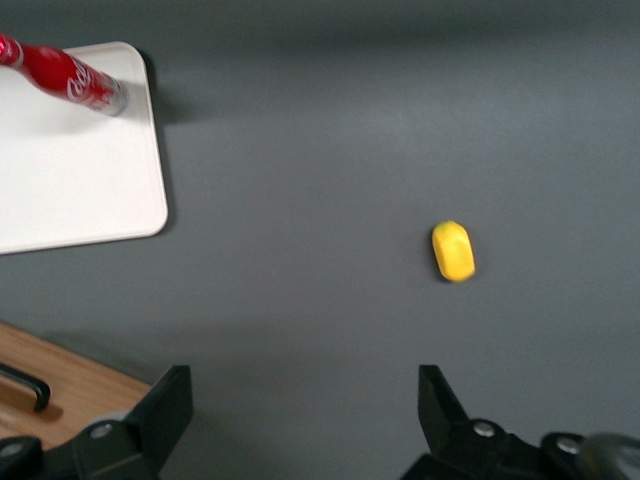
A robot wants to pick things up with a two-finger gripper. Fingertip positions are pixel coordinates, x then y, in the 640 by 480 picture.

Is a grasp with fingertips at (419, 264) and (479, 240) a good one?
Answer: Yes

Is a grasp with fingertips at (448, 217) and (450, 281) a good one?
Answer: Yes

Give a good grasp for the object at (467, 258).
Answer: [[426, 256], [472, 244]]

